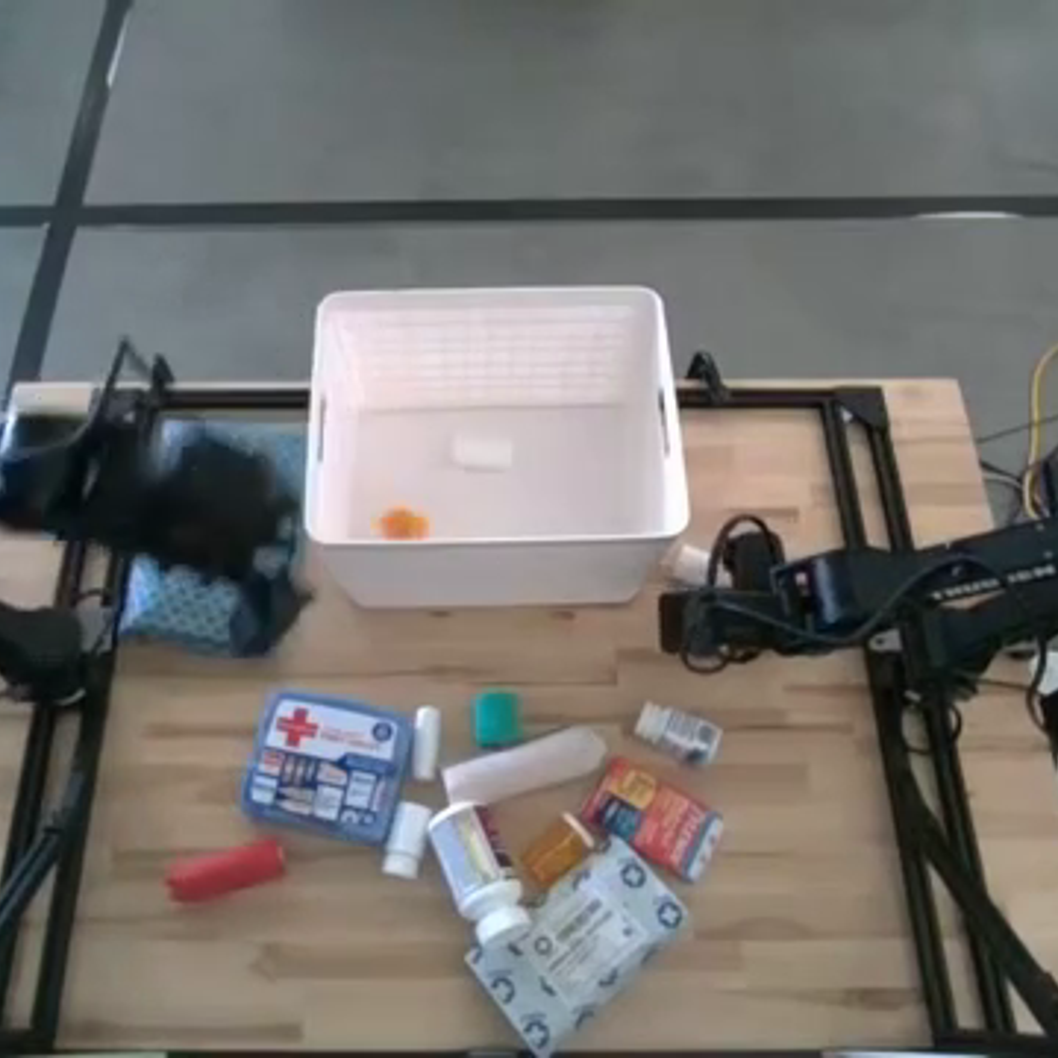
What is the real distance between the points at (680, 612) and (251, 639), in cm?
44.2
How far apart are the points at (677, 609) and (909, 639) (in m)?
0.230
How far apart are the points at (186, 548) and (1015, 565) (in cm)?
61.7
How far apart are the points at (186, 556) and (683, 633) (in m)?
0.492
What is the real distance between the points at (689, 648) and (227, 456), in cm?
52.0
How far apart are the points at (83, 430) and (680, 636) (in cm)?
58.0
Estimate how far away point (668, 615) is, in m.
0.923
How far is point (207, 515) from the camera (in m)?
0.585
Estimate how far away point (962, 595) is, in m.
0.746
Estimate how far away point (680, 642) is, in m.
0.921
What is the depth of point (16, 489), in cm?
56.3
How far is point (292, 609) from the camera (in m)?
0.675
